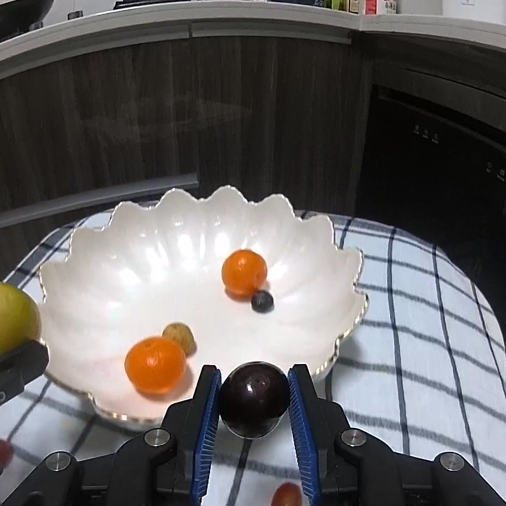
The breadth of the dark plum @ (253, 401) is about 2.3 cm.
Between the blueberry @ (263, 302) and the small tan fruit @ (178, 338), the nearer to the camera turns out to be the small tan fruit.
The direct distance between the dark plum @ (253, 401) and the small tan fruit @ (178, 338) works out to 16.5 cm.
